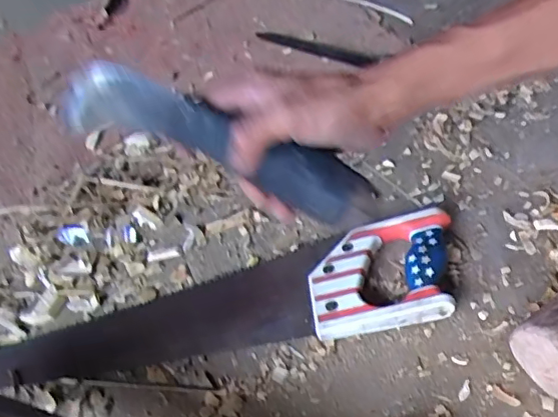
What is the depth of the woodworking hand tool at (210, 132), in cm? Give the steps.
Edges: (67, 87), (374, 199)
Physical size across the line of sight ≈ 21.1 cm
Size in the image = √((374 - 67)² + (199 - 87)²) = 327 px
Focal length ≈ 560 px
Distance from the camera = focal length · physical size / size in the image = 560 · 21.1 / 327 = 36.1 cm
